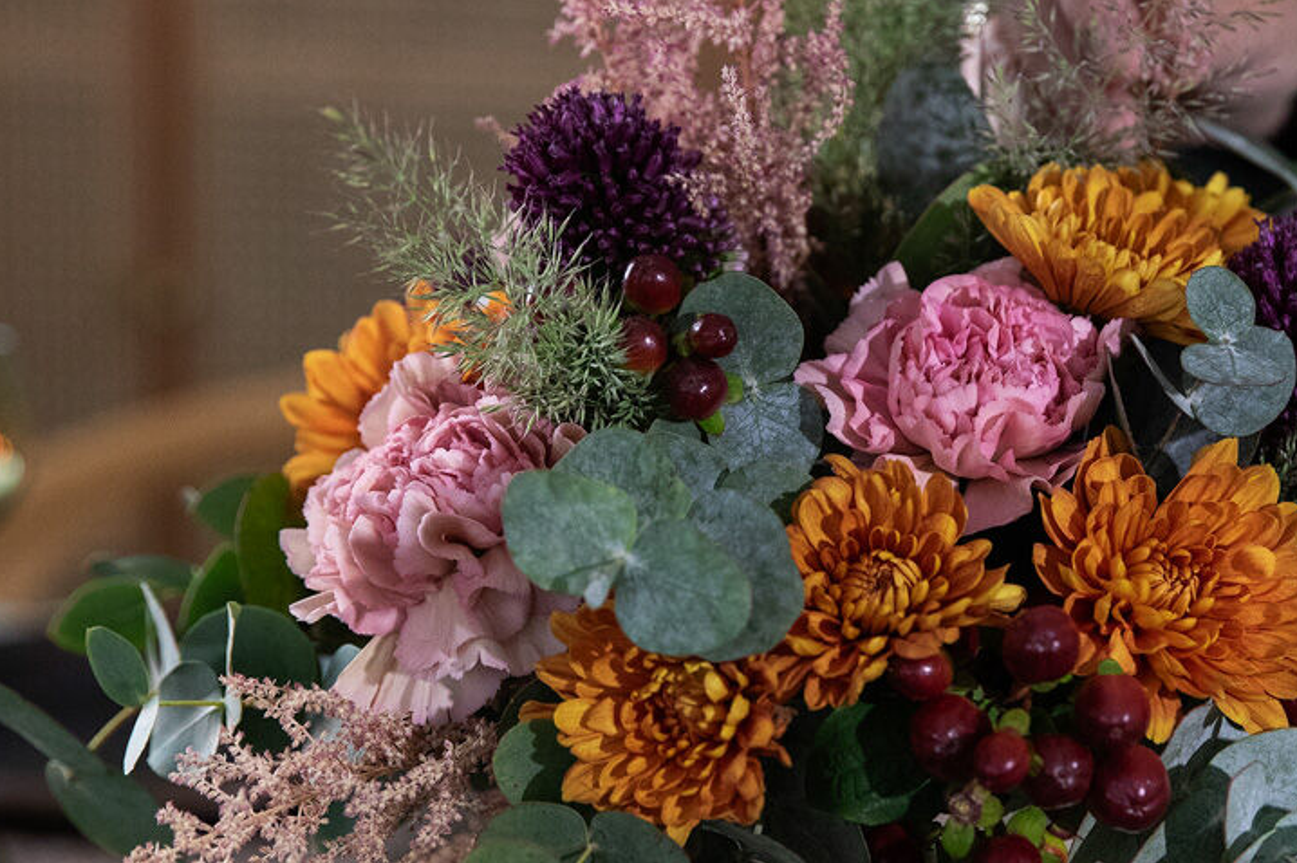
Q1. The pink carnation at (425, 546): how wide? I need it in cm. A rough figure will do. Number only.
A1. 8

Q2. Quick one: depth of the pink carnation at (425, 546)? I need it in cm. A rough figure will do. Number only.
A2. 84

